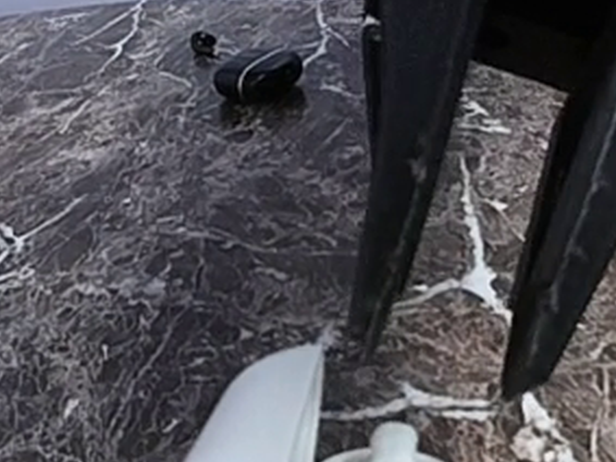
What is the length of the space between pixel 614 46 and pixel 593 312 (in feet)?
0.618

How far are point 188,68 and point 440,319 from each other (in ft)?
1.013

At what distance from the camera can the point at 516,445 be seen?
0.222 metres

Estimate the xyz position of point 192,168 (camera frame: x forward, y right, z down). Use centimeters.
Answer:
(38.9, -6.0, -3.3)

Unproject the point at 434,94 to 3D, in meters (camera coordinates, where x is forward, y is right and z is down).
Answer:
(0.098, 0.017, -0.018)

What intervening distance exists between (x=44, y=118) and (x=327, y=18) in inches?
9.24

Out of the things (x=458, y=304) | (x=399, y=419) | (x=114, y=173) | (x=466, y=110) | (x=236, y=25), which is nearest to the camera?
(x=399, y=419)

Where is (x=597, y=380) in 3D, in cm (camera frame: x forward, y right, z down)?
(24.1, 10.0, 5.1)

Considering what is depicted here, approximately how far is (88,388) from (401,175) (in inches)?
7.80

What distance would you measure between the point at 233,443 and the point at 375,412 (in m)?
0.163

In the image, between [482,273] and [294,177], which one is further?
[294,177]

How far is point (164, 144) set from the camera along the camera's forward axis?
1.362 feet

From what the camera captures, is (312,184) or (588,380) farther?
(312,184)

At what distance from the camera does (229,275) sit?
31.0 centimetres

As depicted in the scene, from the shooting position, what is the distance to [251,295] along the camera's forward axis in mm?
297

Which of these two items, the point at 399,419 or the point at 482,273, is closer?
the point at 399,419

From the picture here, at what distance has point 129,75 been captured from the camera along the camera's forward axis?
0.511 meters

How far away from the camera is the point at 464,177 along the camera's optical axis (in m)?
0.358

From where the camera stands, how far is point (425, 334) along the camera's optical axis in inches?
10.59

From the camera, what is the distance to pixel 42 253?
0.337 m

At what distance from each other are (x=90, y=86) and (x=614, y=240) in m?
0.468

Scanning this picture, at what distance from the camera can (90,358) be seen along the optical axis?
27.4 cm

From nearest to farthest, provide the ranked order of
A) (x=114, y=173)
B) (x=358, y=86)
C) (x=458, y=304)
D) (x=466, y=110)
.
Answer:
(x=458, y=304)
(x=114, y=173)
(x=466, y=110)
(x=358, y=86)
